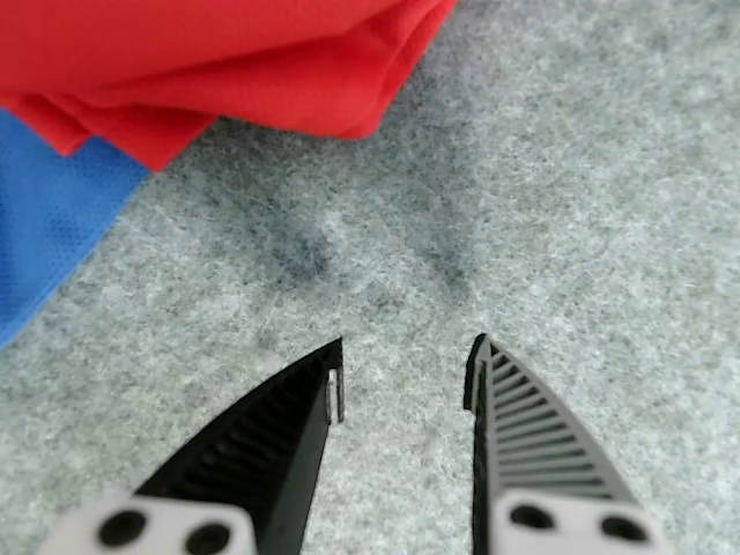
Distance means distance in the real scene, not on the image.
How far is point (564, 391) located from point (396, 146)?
0.259 feet

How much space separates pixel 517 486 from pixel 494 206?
6.5 centimetres

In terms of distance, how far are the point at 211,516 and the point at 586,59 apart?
0.12 m

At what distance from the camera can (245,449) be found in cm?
9.1

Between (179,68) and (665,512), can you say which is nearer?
(179,68)

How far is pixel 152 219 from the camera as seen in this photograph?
0.12 metres

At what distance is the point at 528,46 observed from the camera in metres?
0.11

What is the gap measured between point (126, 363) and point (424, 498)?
0.09 m

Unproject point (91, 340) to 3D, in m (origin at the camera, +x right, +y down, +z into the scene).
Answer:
(-0.065, 0.016, 0.127)

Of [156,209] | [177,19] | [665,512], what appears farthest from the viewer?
[665,512]

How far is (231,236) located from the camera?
12.1cm

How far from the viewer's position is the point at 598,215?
0.13m

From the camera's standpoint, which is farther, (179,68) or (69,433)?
(69,433)

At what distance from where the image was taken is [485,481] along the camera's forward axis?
0.08 m

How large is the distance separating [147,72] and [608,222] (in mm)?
105

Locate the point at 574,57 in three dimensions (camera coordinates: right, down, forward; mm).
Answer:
(46, -47, 115)

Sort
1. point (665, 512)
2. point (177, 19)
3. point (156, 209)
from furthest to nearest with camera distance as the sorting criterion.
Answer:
point (665, 512) → point (156, 209) → point (177, 19)

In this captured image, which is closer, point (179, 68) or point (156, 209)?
point (179, 68)

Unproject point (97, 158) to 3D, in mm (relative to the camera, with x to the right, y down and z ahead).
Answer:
(-54, -23, 108)

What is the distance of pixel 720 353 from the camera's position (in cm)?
14.0

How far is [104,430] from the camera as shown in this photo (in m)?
0.13

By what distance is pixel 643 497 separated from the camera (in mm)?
152
